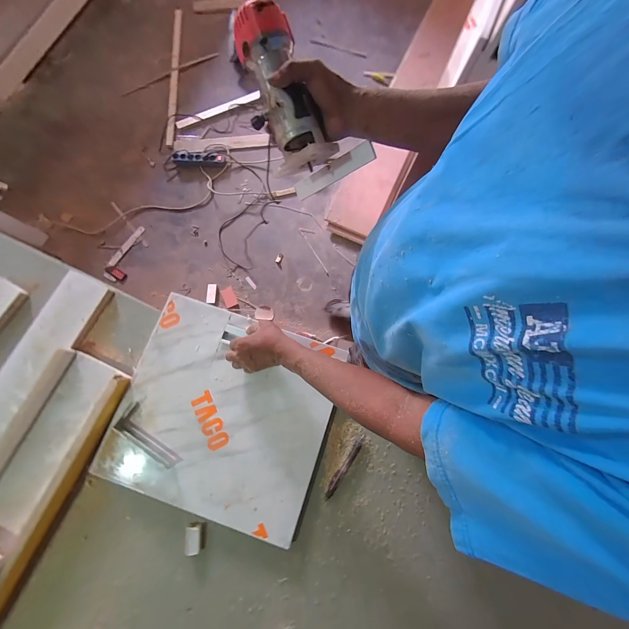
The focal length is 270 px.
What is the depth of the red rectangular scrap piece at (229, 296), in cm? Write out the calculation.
Edge pixels: (226, 286), (235, 308)
Actual span ≈ 12.8 cm
Span in the image = √((235 − 226)² + (308 − 286)²) = 24 px
Depth = focal length × actual span / span in the image = 270 × 12.8 / 24 = 144.0 cm
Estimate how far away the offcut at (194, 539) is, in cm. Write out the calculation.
Edge pixels: (195, 522), (193, 556)
Actual span ≈ 6.6 cm
Span in the image = √((195 − 193)² + (556 − 522)²) = 34 px
Depth = focal length × actual span / span in the image = 270 × 6.6 / 34 = 52.4 cm
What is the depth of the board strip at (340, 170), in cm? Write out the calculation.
Edge pixels: (295, 191), (373, 146)
Actual span ≈ 16.2 cm
Span in the image = √((373 − 295)² + (191 − 146)²) = 90 px
Depth = focal length × actual span / span in the image = 270 × 16.2 / 90 = 48.6 cm
